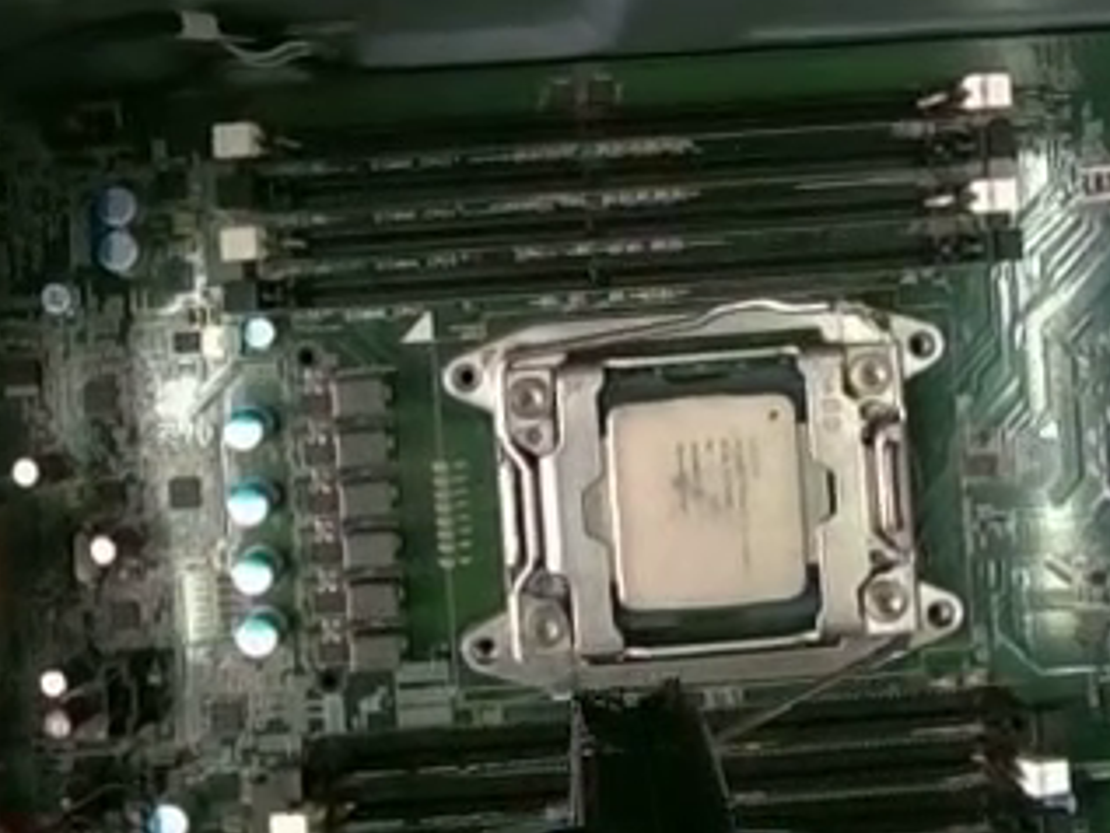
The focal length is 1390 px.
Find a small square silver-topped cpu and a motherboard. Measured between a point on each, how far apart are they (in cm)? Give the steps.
Small square silver-topped cpu: pixel (702, 470), depth ≈ 27.8 cm
Motherboard: pixel (891, 393), depth ≈ 28.3 cm
Offset across the image ≈ 4.2 cm
Depth offset = 28.3 − 27.8 = 0.5 cm
Total distance = √(offset across the image² + depth offset²) = √(4.2² + 0.5²) = 4.2 cm
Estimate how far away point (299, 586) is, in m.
0.282
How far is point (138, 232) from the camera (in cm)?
28.1
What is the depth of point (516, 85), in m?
0.285
